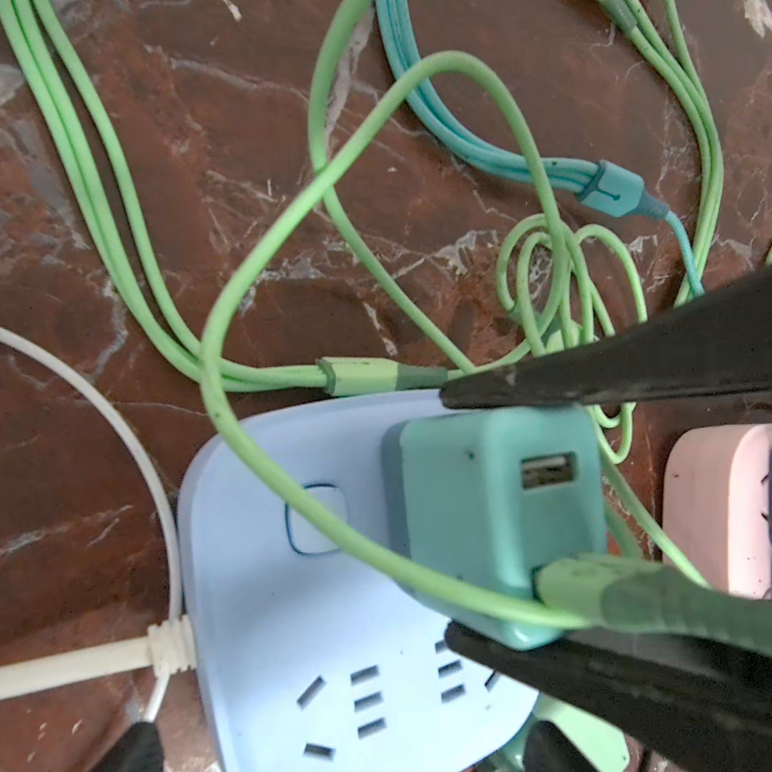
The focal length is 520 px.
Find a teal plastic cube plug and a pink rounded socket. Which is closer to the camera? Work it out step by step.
Teal plastic cube plug: at (479, 510), depth ≈ 9.3 cm
Pink rounded socket: at (720, 510), depth ≈ 19.7 cm
Comparison: 9.3 < 19.7
Answer: teal plastic cube plug
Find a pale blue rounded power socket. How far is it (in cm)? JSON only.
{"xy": [248, 604], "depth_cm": 11.7}
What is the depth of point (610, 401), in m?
0.088
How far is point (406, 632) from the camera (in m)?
0.133
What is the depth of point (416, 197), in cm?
17.3
